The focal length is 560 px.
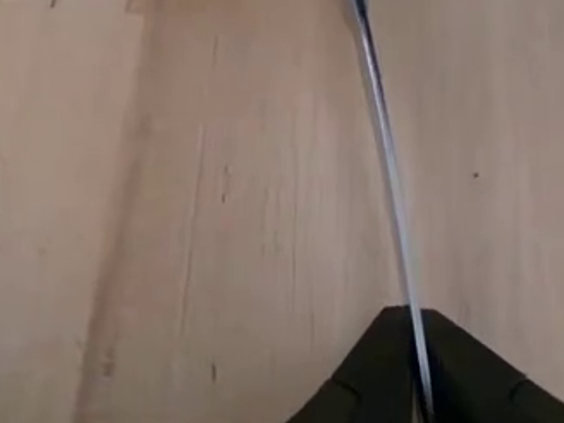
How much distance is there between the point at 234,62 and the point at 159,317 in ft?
0.174

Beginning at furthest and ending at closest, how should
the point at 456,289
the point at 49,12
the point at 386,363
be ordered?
the point at 49,12, the point at 456,289, the point at 386,363

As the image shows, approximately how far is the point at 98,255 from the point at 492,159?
0.076 metres

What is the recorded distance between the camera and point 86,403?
0.313 feet

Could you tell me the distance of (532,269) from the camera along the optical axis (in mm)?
98

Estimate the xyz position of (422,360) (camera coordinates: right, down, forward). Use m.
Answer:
(0.022, 0.023, 0.084)

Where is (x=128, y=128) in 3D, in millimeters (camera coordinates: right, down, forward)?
(-29, -16, 113)

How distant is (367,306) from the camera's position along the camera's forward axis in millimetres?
99

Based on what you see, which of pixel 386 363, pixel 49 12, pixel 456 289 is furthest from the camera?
pixel 49 12

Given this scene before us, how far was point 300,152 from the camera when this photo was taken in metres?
0.109

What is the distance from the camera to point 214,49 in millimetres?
118

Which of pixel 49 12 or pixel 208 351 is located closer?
pixel 208 351

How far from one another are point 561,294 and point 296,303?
0.161 feet

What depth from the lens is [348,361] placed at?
0.263 feet

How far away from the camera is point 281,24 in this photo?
118 mm

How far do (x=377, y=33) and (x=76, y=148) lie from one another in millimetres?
63

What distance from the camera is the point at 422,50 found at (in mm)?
114

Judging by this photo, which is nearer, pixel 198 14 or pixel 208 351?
pixel 208 351

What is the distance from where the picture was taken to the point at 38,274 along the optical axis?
10.4cm

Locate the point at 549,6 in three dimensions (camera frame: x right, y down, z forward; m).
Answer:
(0.059, -0.045, 0.117)

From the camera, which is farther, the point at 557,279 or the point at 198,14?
the point at 198,14

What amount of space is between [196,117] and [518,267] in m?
0.068

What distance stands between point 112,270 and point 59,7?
5.5 cm
